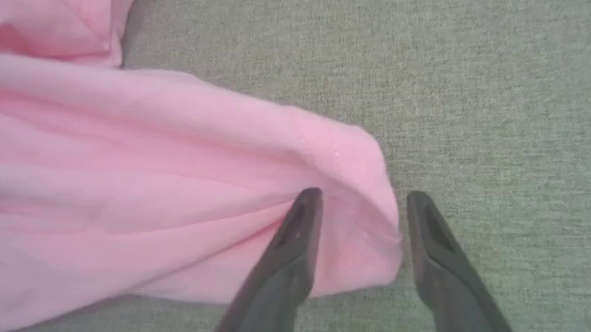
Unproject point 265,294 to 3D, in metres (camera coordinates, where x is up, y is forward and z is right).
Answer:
(-0.027, 0.075, -0.006)

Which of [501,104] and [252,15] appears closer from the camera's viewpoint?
[501,104]

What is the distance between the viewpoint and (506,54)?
11.3cm

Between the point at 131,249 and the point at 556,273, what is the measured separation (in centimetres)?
14.1

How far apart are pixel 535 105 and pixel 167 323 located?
15.1cm

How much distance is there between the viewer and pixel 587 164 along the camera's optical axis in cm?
9.4

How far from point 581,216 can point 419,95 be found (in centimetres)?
6.3

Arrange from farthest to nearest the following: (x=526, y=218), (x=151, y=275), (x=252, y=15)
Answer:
(x=252, y=15) > (x=151, y=275) > (x=526, y=218)

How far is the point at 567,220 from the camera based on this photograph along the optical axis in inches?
3.63

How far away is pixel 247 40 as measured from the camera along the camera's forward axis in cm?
16.0

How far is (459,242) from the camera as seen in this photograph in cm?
10.3

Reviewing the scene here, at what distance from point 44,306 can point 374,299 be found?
0.130 m

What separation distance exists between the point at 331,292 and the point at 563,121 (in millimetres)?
92

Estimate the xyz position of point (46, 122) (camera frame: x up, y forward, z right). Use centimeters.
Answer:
(1.8, 15.7, -10.0)

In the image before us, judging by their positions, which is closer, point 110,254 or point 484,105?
point 484,105

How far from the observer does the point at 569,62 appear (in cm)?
10.4

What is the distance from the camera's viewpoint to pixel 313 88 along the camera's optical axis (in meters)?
0.139

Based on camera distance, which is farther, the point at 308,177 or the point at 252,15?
the point at 252,15

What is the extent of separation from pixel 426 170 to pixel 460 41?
0.165 feet

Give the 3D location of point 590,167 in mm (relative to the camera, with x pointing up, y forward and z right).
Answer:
(-1, 93, 88)

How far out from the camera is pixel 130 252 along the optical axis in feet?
0.453

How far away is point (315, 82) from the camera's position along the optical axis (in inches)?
5.47

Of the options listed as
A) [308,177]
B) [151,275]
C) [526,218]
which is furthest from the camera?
[151,275]
